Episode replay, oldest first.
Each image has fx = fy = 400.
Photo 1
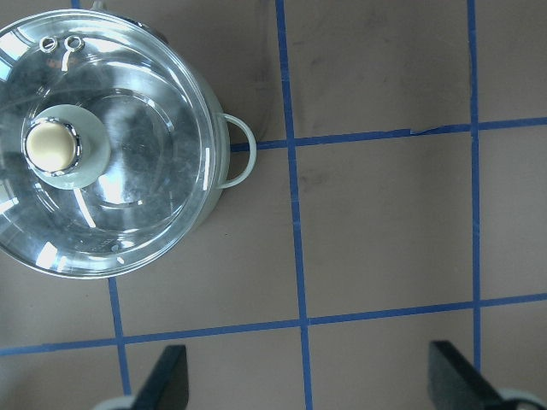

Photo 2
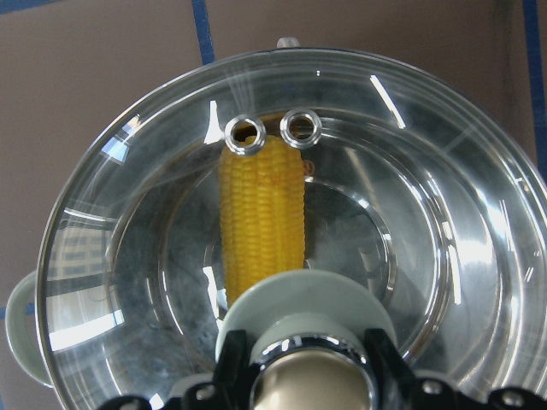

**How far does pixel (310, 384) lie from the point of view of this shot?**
roughly 12.1 centimetres

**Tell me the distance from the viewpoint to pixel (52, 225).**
roughly 18.0 centimetres

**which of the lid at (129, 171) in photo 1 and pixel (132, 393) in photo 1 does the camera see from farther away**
pixel (132, 393) in photo 1

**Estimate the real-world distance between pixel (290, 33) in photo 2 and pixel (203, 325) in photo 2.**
roughly 21.7 centimetres

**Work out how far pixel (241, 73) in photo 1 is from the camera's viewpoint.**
roughly 48.4 centimetres

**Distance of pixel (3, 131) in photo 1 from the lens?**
roughly 38.5 centimetres

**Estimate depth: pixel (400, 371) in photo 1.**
roughly 54.7 centimetres

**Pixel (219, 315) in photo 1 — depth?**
roughly 52.3 centimetres

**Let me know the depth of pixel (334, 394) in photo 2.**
roughly 12.0 centimetres

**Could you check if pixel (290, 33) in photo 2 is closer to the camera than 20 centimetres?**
no

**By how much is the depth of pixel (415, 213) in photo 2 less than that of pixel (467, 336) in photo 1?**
29.0 centimetres

